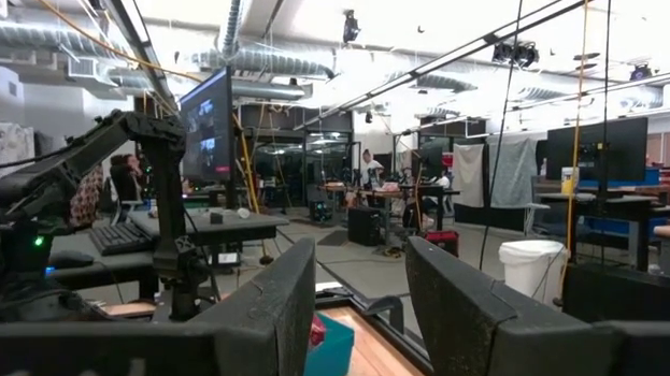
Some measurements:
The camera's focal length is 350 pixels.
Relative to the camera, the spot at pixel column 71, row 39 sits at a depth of 3.9 m.
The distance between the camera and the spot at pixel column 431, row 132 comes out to 5.7 m.
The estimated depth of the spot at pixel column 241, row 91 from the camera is 5.2 m.
